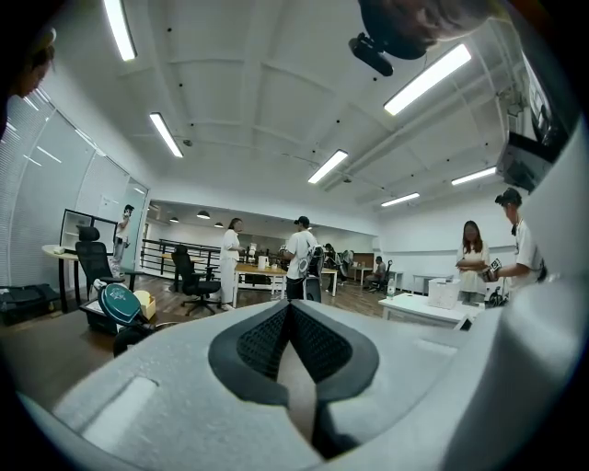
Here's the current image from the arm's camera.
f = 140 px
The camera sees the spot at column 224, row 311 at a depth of 214.0cm.
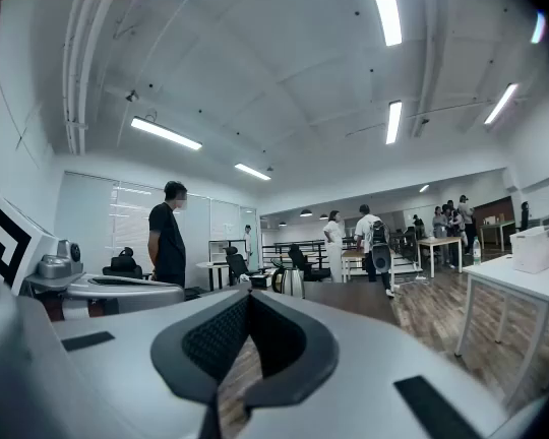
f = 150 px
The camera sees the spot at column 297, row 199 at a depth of 497.9cm.
